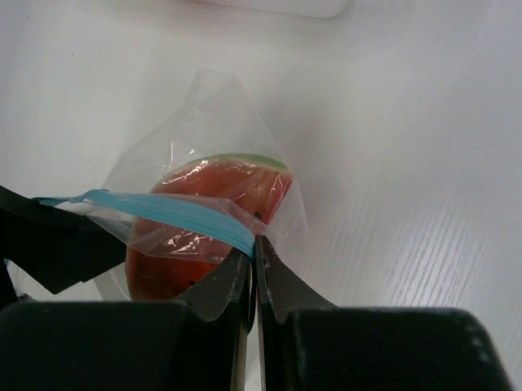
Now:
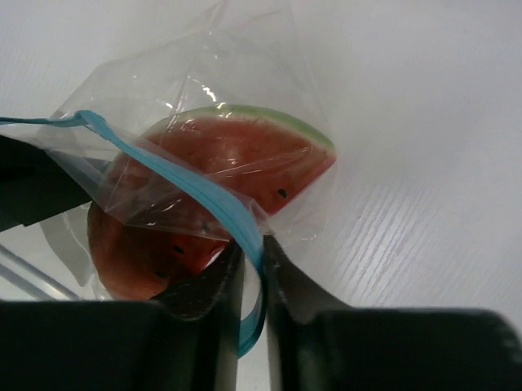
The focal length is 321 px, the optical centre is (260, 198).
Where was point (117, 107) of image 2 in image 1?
[128, 181]
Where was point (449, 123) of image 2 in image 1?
[398, 145]
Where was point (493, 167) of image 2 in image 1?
[446, 176]
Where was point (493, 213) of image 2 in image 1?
[457, 217]
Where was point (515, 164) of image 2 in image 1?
[465, 171]
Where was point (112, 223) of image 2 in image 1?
moved
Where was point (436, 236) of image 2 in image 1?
[409, 247]
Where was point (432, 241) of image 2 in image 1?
[406, 252]
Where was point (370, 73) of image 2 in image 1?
[322, 117]
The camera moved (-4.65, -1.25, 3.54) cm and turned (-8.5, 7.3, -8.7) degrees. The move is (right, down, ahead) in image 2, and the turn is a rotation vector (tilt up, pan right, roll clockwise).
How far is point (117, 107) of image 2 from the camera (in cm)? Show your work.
In image 1: (128, 181)
Lens distortion: small
Without the rotation = (128, 181) rotated by (8.5, -7.3, 8.7) degrees = (82, 105)
Disparity in x = 82 − 117 = -35 px
Pixels from centre = 82 − 260 = -178 px
Depth = (focal length × move right − pixels from centre × move ahead) ÷ disparity = (321 × (-4.65) − (-178) × 3.54) ÷ (-35) = (-1492.65 − (-630.12)) ÷ (-35) = -862.53 ÷ (-35) = 24.6 cm
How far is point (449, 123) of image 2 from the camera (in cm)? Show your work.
In image 1: (398, 145)
Lens distortion: small
Without the rotation = (398, 145) rotated by (8.5, -7.3, 8.7) degrees = (365, 117)
Disparity in x = 365 − 449 = -84 px
Pixels from centre = 365 − 260 = 105 px
Depth = (focal length × move right − pixels from centre × move ahead) ÷ disparity = (321 × (-4.65) − 105 × 3.54) ÷ (-84) = (-1492.65 − 371.7) ÷ (-84) = -1864.35 ÷ (-84) = 22.2 cm
